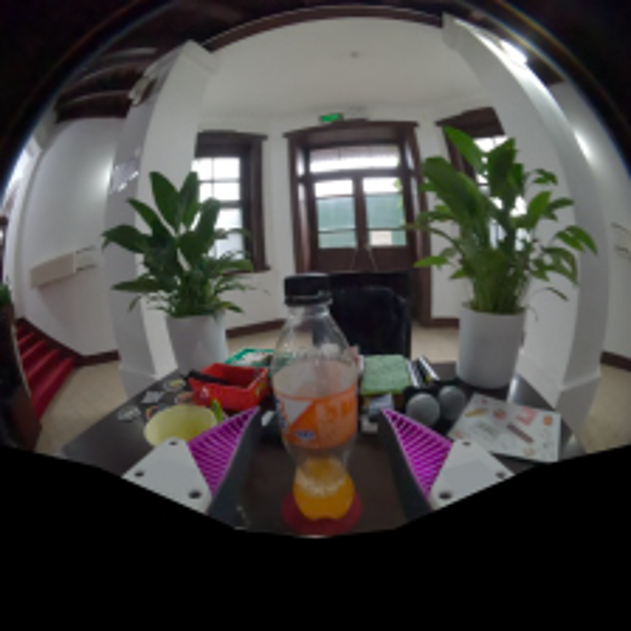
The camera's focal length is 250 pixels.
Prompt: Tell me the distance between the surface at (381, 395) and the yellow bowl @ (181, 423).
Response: Roughly 30.8 cm.

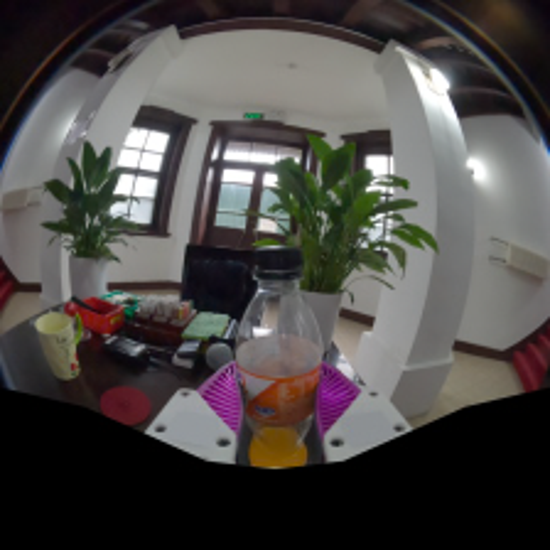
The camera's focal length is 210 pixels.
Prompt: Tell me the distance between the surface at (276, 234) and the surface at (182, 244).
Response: Roughly 241.9 cm.

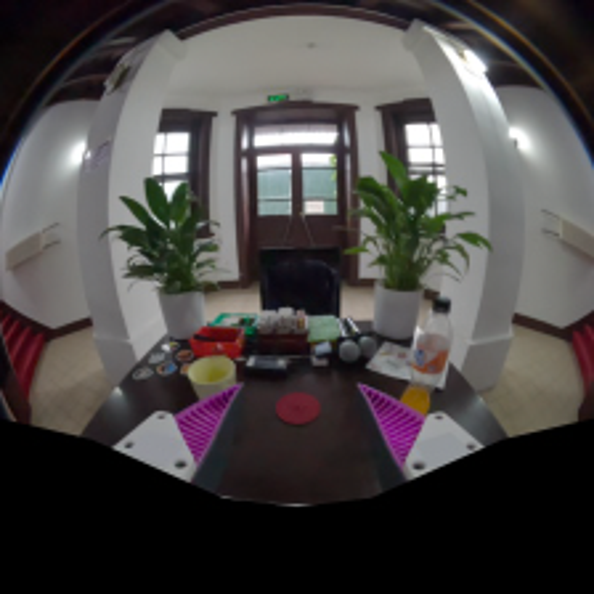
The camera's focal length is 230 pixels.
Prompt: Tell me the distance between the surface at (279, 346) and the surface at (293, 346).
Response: Roughly 4.2 cm.

